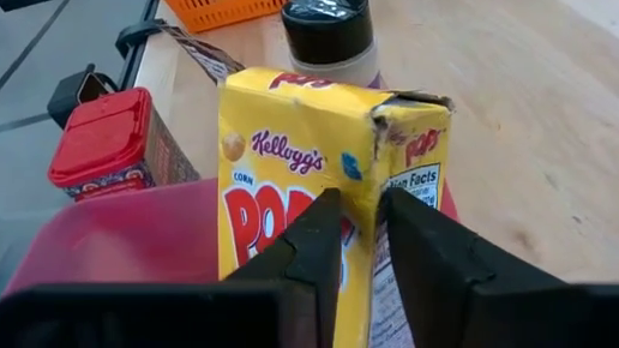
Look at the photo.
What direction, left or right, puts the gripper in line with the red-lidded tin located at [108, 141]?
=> left
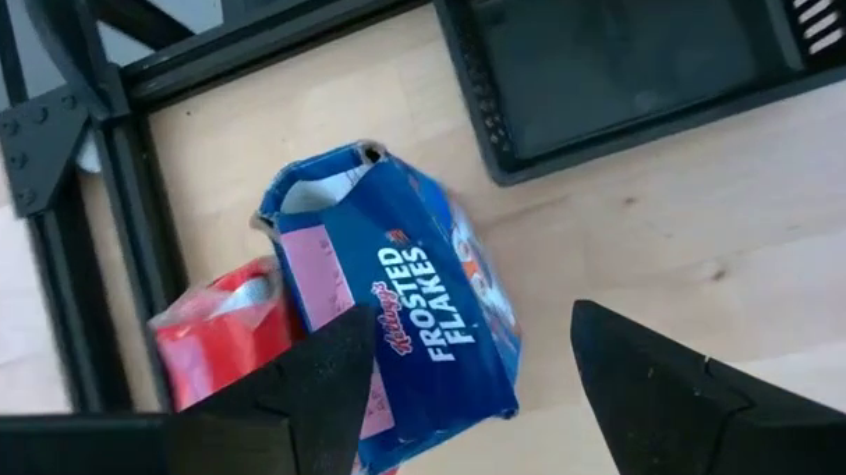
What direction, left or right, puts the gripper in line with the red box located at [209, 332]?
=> left
